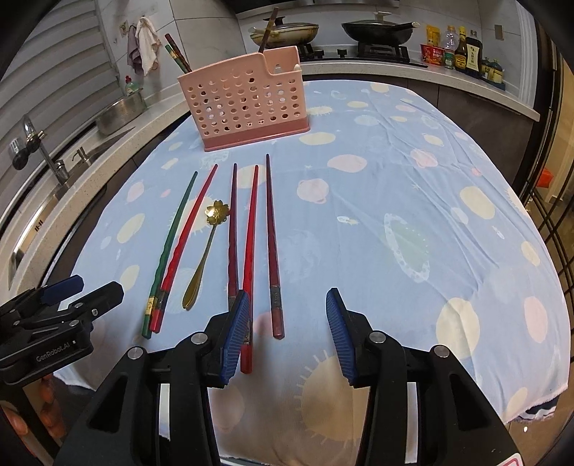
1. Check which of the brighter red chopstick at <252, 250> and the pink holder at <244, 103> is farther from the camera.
the pink holder
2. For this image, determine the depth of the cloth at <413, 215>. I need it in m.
~0.190 m
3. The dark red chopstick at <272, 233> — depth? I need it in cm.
~20.3 cm
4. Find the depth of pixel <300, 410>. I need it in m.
~0.109 m
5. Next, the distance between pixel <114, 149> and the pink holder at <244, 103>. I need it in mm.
~363 mm
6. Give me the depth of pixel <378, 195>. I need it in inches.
~8.4 in
